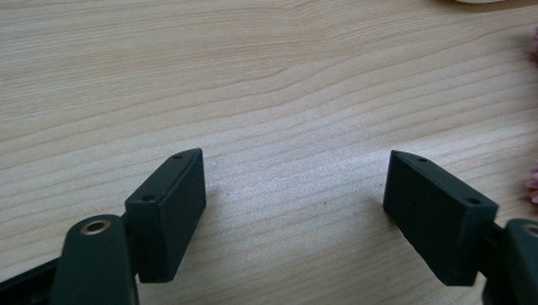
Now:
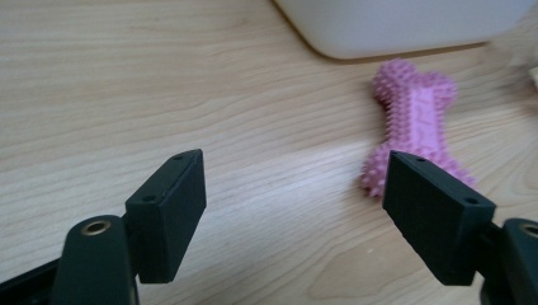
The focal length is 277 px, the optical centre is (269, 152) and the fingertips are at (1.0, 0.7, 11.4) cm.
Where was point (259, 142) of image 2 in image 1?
[362, 125]
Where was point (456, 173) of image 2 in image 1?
out of view
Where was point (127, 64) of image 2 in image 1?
[192, 22]
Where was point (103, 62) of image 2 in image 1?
[165, 22]
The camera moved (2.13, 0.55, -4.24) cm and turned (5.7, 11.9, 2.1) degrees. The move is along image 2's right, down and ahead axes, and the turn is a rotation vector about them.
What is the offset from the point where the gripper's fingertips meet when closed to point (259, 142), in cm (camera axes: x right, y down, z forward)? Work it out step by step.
Match in image 1: (362, 125)
Lens distortion: small
Without the rotation = (362, 125) rotated by (-5.7, -11.9, -2.1) degrees = (301, 151)
Disparity in x = 301 − 259 = 42 px
Pixels from centre = 301 − 269 = 32 px
Depth = (focal length × move right − pixels from centre × move ahead) ÷ disparity = (277 × 2.13 − 32 × (-4.24)) ÷ 42 = (590.01 − (-135.68)) ÷ 42 = 725.69 ÷ 42 = 17.3 cm
Right of the camera = (x − centre x) × depth ÷ focal length = (259 − 269) × 17.3 ÷ 277 = -0.6 cm
Down from the camera = (y − centre y) × depth ÷ focal length = (142 − 152) × 17.3 ÷ 277 = -0.6 cm
From the fingertips = (right, down, depth) − fingertips = (-0.6, -0.6, 17.3) − (1.0, 0.7, 11.4) = (-1.6, -1.3, 5.9) cm
Between the fingers? no
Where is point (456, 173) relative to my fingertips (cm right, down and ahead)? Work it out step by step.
Match in image 1: out of view, so can't triangulate
Depth ≈ 14.2 cm
Right of the camera = (x − centre x) × depth ÷ focal length = (456 − 269) × 14.2 ÷ 277 = 9.6 cm
Down from the camera = (y − centre y) × depth ÷ focal length = (173 − 152) × 14.2 ÷ 277 = 1.1 cm
From the fingertips = (right, down, depth) − fingertips = (9.6, 1.1, 14.2) − (1.0, 0.7, 11.4) = (8.6, 0.4, 2.8) cm
Between the fingers? no
